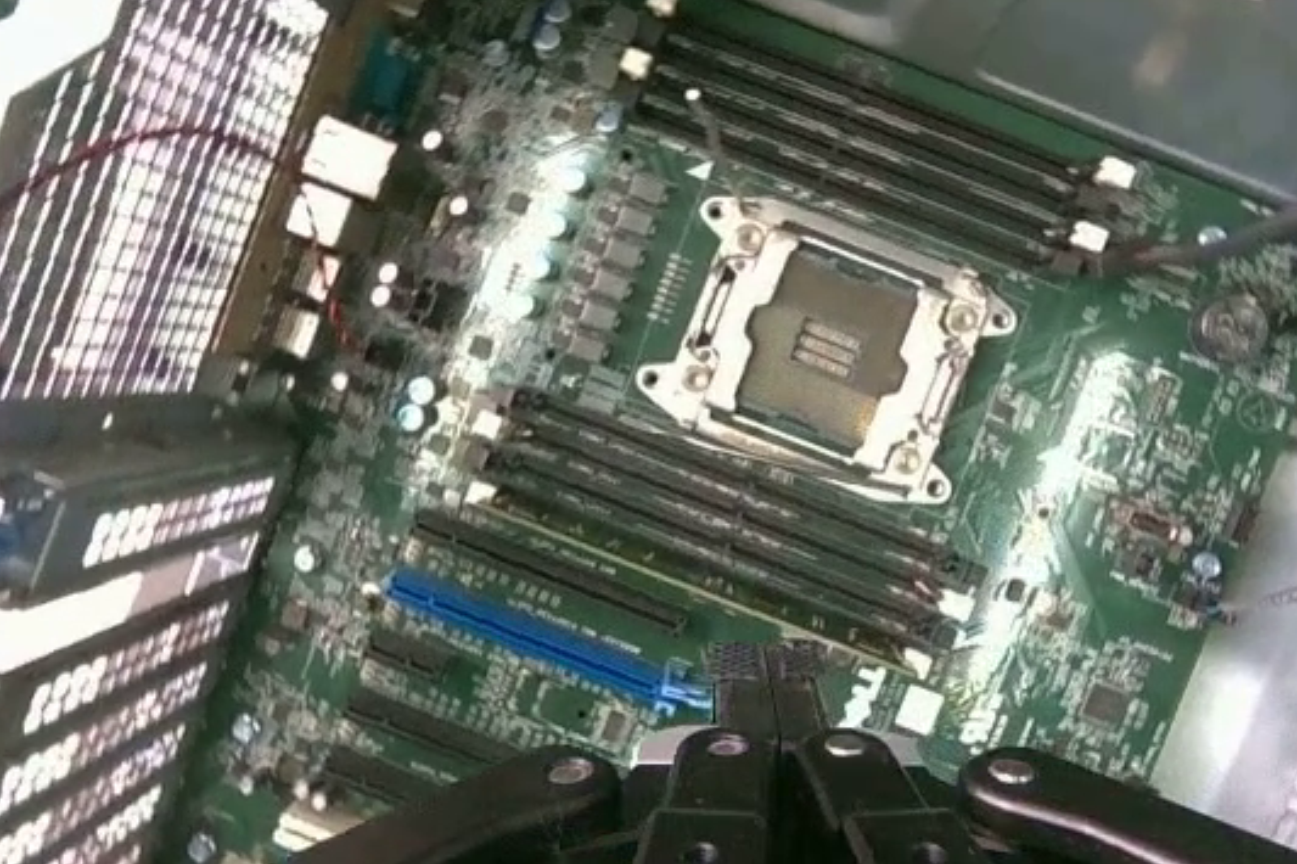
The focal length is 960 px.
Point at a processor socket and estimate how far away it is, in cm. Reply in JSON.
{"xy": [826, 349], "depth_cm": 29.6}
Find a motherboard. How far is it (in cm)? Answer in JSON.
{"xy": [728, 337], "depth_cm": 29.3}
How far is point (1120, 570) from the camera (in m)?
0.296
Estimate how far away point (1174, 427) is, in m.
0.296
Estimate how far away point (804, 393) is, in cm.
29.5
